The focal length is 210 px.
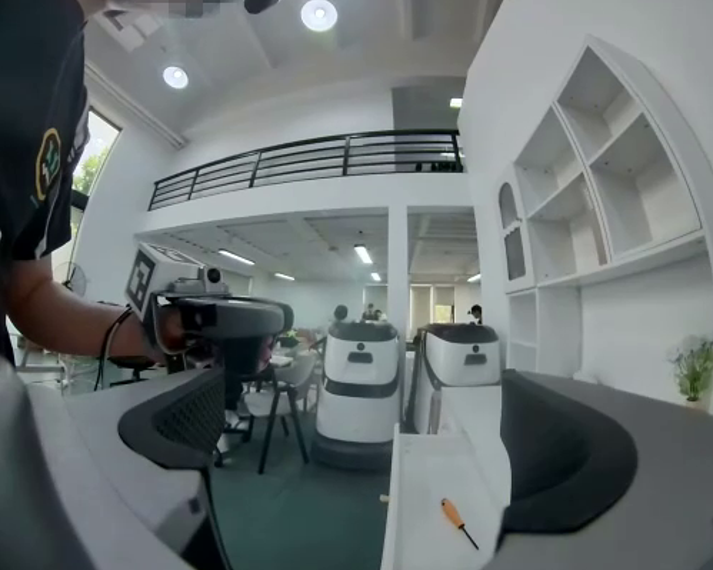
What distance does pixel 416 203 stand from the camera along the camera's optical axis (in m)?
2.182

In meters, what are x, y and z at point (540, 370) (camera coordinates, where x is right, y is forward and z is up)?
(0.748, 0.697, -0.368)

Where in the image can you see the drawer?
[422, 550]

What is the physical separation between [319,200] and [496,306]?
2147mm

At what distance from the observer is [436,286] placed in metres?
5.774

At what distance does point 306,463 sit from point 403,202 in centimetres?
252.8

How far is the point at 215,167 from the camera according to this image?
301.2 cm

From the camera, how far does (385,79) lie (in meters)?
2.665

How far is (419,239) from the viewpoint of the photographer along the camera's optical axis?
3.371 m

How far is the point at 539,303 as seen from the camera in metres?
0.737

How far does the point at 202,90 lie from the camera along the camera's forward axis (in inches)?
112.81

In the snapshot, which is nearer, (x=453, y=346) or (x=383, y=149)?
(x=453, y=346)

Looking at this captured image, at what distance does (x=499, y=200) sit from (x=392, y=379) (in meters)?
1.313

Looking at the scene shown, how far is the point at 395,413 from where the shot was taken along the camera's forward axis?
141.1 centimetres

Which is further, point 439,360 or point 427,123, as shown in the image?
point 427,123

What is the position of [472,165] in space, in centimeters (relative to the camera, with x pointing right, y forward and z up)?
(124.1, 191.9, 126.4)

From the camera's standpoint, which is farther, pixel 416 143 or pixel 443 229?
pixel 443 229

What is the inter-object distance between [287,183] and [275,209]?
1.224ft

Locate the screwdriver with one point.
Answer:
[459, 520]
